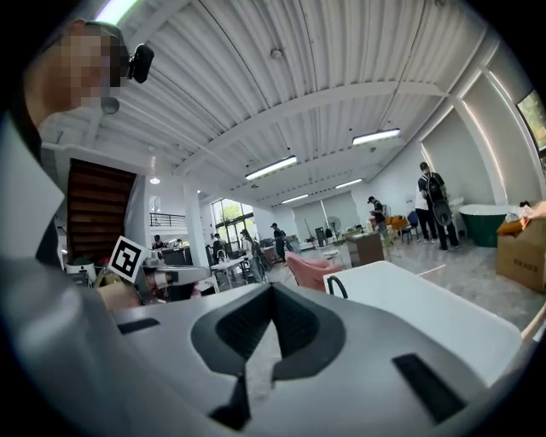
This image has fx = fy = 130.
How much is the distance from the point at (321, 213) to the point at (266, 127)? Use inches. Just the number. 154.4
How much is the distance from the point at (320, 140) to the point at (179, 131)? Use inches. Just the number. 106.8
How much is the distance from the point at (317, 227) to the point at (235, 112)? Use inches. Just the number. 180.6
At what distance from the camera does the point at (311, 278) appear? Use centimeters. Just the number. 150.1
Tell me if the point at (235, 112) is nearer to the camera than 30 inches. no
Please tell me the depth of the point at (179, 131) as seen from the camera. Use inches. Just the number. 57.2
